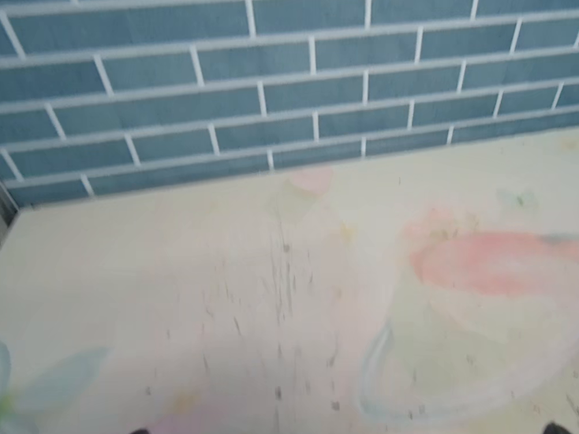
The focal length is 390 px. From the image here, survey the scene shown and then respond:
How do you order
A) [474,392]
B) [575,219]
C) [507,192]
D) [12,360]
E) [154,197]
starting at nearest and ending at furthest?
1. [474,392]
2. [12,360]
3. [575,219]
4. [507,192]
5. [154,197]

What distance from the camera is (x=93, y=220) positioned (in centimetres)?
44.2

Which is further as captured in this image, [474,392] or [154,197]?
[154,197]

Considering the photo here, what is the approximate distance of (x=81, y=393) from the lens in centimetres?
29.7

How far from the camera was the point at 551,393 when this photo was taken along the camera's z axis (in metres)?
0.245

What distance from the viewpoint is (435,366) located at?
271 mm

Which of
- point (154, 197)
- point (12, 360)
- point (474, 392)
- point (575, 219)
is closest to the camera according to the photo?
point (474, 392)

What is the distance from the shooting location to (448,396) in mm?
255

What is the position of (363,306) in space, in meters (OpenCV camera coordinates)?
(0.064, 0.071, 0.318)

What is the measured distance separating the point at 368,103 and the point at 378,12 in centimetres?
9.8

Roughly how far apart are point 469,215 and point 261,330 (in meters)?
0.235

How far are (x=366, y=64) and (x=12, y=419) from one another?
17.06 inches

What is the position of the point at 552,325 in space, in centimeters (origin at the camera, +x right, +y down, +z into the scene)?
(21.0, 8.1, 28.1)

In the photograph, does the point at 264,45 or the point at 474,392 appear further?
the point at 264,45

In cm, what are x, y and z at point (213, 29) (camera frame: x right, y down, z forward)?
(-7.4, -17.8, 41.3)

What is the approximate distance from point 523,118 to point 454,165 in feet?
0.555

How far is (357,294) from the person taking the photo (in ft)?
1.076

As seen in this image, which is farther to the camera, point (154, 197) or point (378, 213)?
point (154, 197)

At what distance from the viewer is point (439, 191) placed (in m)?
0.414

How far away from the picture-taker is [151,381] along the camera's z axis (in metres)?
0.297

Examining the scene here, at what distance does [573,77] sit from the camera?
482mm

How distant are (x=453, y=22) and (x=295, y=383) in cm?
39.8
